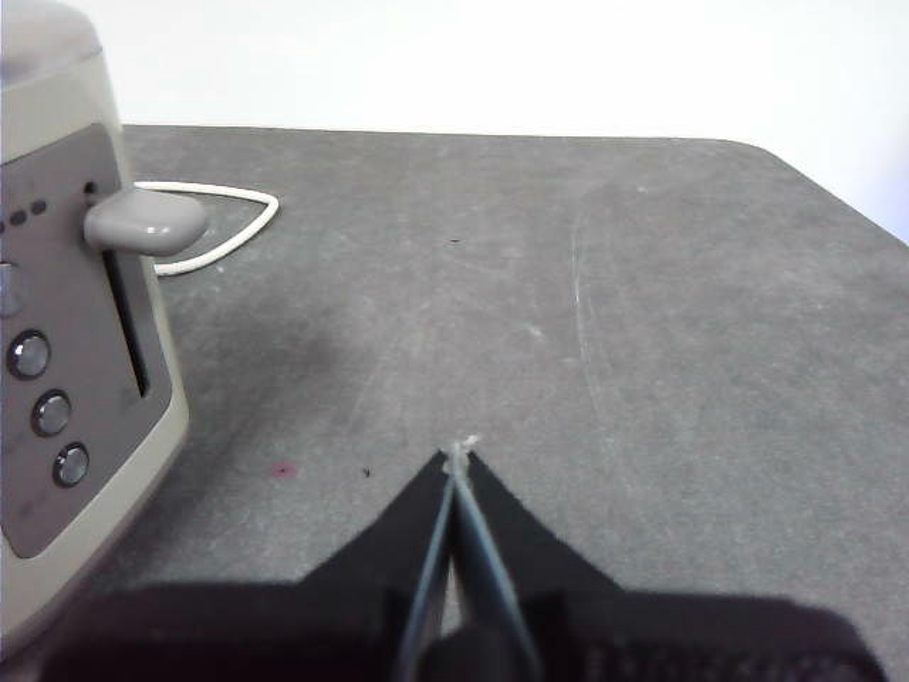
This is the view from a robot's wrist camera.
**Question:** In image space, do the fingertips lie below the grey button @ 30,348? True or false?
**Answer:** True

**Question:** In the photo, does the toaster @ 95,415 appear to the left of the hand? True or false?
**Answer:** True

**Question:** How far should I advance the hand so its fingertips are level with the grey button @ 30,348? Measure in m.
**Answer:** 0.049 m

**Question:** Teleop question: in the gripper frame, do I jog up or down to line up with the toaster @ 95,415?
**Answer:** Down

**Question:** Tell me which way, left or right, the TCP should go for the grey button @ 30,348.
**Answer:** Left

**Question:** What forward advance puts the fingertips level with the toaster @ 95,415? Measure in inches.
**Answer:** 2.7 in

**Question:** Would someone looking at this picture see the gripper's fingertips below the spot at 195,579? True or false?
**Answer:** False

